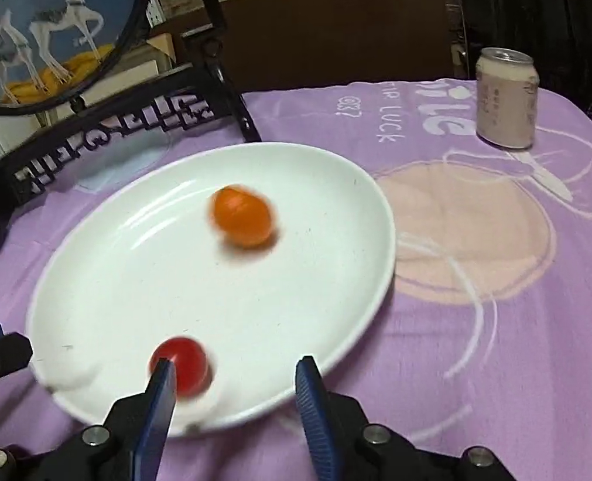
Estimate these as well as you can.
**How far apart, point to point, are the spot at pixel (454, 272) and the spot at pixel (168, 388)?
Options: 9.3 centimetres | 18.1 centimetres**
18.1 centimetres

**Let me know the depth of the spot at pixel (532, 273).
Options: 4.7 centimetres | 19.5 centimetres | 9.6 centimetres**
19.5 centimetres

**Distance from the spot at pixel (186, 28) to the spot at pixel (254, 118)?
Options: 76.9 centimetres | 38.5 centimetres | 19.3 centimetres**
76.9 centimetres

